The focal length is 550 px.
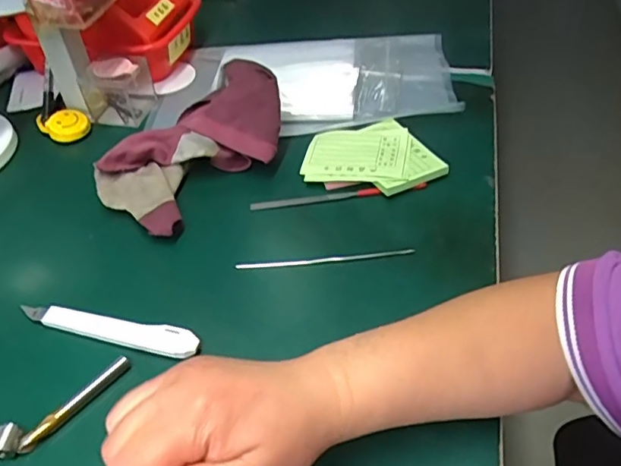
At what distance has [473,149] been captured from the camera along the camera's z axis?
1.716 ft

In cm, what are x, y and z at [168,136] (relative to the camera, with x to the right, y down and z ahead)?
(-13.5, -9.3, 52.5)

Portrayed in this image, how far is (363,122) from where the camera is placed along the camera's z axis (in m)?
0.563

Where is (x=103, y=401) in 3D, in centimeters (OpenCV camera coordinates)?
(-14.1, 11.5, 37.4)

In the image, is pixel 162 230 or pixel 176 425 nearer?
pixel 176 425

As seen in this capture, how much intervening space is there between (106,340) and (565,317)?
1.016 feet

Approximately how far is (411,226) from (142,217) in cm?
23.1

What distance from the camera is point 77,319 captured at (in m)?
0.409

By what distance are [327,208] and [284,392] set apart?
0.787ft

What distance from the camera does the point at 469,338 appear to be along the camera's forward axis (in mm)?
311

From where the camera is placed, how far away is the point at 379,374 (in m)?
0.287

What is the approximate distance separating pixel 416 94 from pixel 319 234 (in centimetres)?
23.4

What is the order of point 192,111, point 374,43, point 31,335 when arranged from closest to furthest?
point 31,335, point 192,111, point 374,43

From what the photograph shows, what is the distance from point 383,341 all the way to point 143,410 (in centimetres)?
13.2

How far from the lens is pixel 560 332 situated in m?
0.322

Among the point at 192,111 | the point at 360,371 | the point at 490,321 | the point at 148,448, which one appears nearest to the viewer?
the point at 148,448

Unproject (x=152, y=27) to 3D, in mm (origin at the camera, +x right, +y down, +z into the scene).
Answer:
(-181, -235, 629)

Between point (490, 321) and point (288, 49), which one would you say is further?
point (288, 49)

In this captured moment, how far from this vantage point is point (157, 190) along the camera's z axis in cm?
49.5

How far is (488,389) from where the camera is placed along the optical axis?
309mm

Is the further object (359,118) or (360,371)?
(359,118)

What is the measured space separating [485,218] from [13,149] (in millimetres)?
485

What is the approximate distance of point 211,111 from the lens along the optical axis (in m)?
0.531
